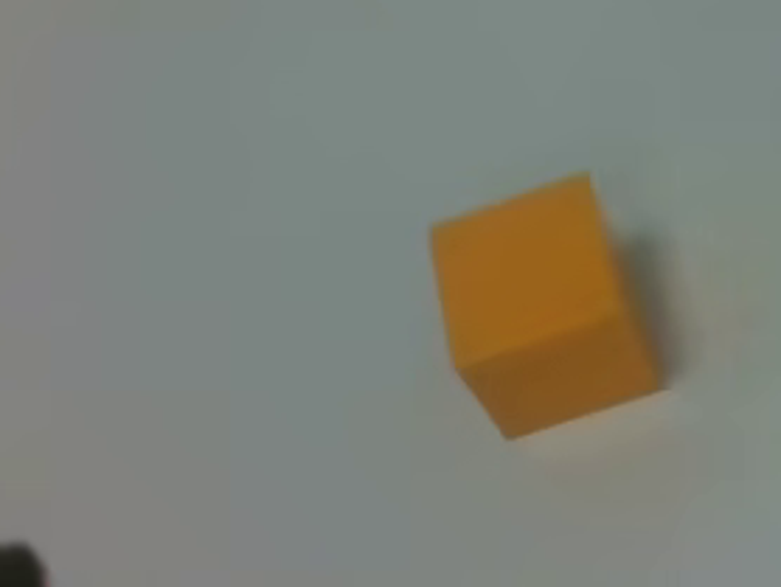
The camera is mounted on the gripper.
Q1. Can you estimate how wide the loose orange cube actually is, in inches? Number only.
A1. 1.7

